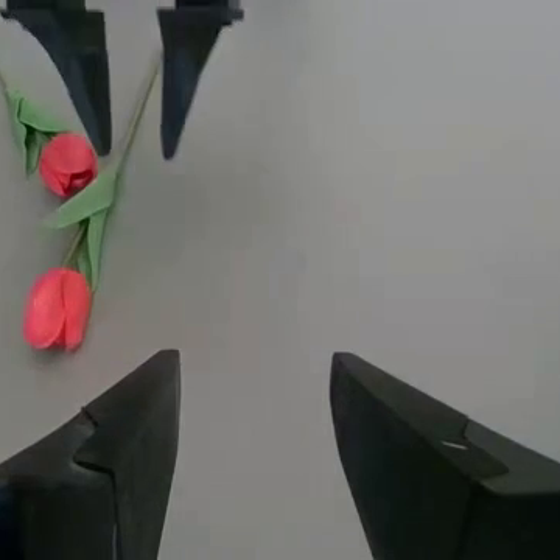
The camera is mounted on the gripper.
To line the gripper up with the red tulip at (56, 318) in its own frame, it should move 8.8 cm to the left and 4.9 cm down.
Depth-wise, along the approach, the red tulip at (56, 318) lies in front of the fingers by 13.2 cm.
